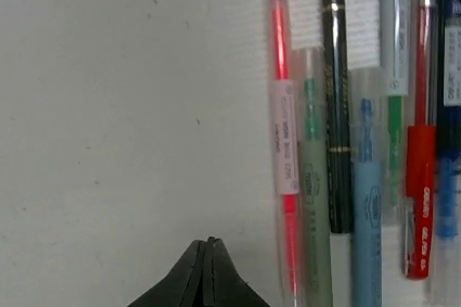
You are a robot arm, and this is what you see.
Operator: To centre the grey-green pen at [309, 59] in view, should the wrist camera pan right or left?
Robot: right
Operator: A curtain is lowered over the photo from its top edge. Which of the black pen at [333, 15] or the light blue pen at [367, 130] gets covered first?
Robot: the black pen
